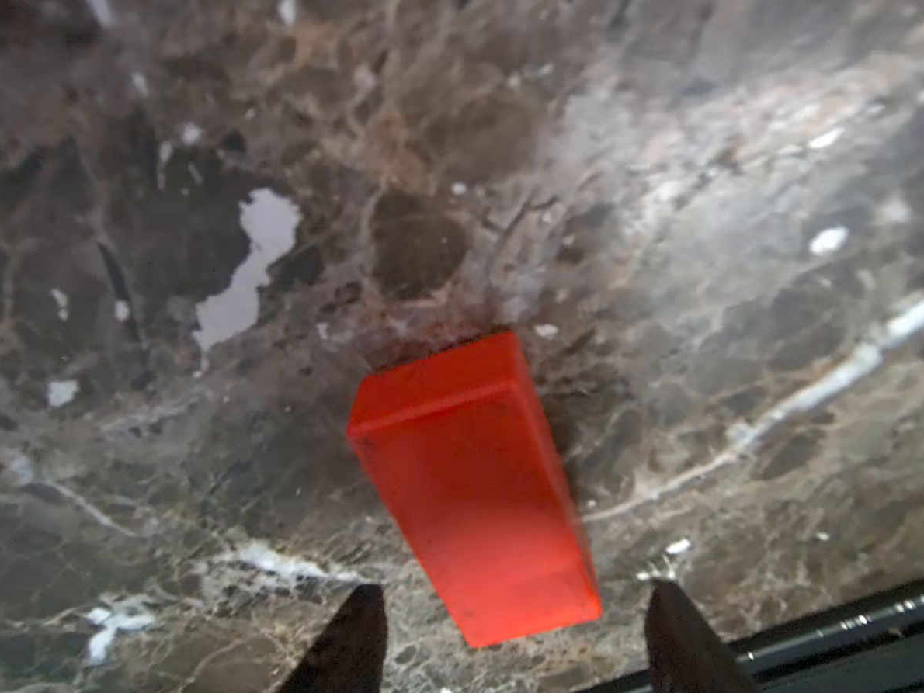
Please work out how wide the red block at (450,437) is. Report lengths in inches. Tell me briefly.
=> The physical width of the red block at (450,437) comes out to 1.2 in.
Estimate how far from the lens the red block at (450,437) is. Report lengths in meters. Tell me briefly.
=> Relative to the camera, the red block at (450,437) sits at a depth of 0.084 m.
